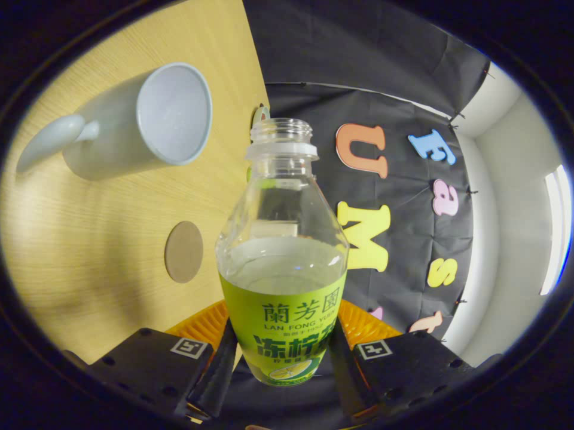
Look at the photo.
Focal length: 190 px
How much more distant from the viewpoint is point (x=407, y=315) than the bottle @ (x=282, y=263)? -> 27.1 inches
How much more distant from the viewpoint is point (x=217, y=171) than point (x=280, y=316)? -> 14.3 inches
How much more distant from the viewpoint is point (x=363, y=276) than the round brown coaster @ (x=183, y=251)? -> 19.4 inches
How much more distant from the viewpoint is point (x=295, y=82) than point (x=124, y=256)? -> 26.9 inches
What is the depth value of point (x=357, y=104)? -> 33.8 inches
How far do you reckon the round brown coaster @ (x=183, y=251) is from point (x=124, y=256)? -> 5.7 inches
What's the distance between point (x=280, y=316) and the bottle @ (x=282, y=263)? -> 1.2 inches
